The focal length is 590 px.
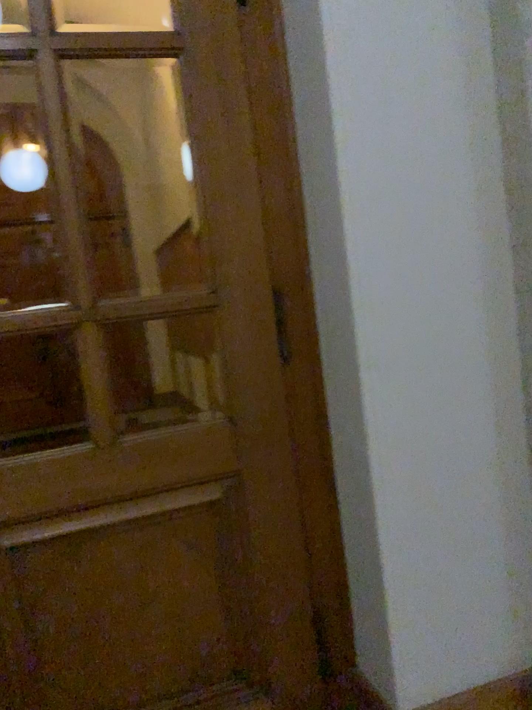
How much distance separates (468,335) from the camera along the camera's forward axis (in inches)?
65.4

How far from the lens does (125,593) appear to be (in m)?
1.64

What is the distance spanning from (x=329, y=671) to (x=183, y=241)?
1.38 meters

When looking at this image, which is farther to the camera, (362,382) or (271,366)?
(271,366)

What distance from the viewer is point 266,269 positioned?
174 centimetres

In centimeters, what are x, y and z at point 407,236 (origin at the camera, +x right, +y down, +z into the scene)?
(38, -30, 159)

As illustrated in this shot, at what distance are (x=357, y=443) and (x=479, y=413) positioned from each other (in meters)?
0.38

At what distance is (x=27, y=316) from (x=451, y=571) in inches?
53.2

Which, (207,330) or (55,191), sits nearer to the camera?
(55,191)

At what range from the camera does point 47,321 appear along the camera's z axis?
1.53 m

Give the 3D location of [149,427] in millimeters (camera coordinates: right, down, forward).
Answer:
(-319, 221, 1646)

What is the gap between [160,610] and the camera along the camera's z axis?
168cm

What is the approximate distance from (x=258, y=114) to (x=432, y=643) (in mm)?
1583

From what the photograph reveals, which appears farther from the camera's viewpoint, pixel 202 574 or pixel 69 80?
pixel 202 574

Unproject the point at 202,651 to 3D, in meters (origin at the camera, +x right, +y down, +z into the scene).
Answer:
(-0.18, 0.88, 1.72)

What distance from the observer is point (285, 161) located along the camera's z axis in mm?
1713

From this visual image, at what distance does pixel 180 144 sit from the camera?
1.65 metres

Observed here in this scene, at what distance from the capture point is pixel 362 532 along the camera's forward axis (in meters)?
1.65

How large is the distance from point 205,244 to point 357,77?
59 cm

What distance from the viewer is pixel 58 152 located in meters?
1.54

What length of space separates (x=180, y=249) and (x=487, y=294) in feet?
2.87
